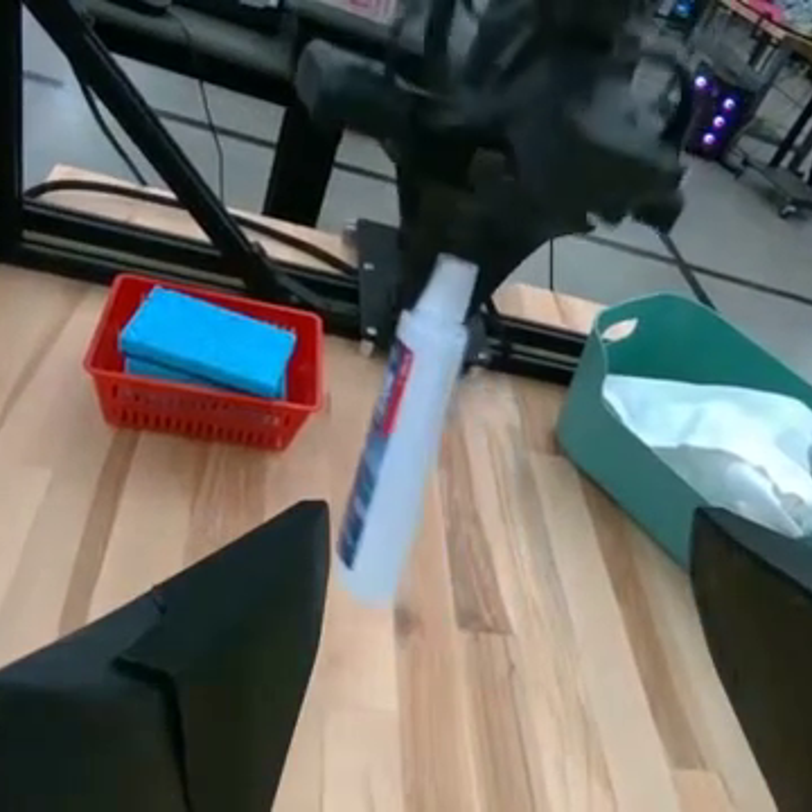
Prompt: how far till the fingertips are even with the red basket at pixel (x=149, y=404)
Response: Looking down the gripper's axis, the fingertips are behind the red basket by 36.3 centimeters.

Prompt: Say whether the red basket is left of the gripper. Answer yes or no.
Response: yes

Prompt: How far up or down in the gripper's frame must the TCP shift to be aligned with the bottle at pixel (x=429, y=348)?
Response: The up/down offset of the bottle at pixel (x=429, y=348) from the tool axis, in gripper coordinates, is 3.8 centimeters down.

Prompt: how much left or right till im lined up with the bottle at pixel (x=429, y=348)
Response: Measured sideways from the fingers, the position of the bottle at pixel (x=429, y=348) is 1.7 centimeters to the left.

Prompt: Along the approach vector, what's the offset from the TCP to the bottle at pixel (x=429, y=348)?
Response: Ignoring sideways offset, the bottle at pixel (x=429, y=348) is ahead of the fingertips along the gripper's pointing direction by 23.6 centimeters.

